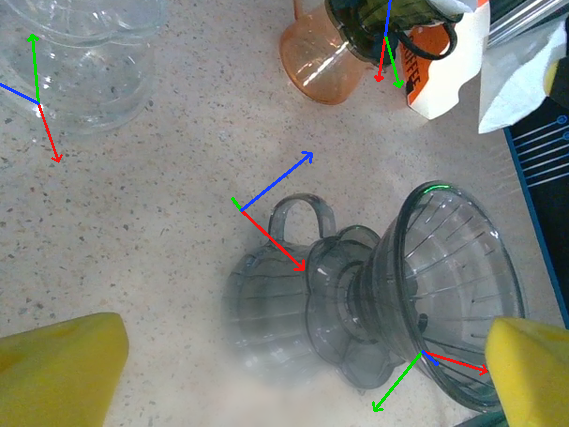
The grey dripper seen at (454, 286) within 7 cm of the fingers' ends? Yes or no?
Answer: No.
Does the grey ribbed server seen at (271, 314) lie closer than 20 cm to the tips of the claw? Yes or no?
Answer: Yes.
